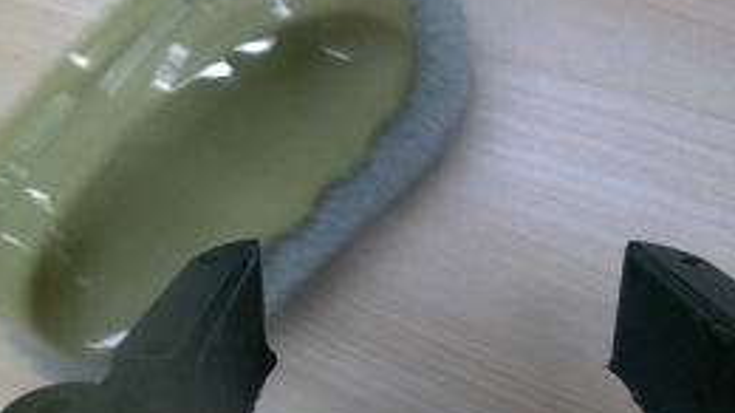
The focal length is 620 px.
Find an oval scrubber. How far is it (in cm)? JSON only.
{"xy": [253, 106], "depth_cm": 12.8}
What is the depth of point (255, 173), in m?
0.134
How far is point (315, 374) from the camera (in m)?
0.161
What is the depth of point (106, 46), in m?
0.125
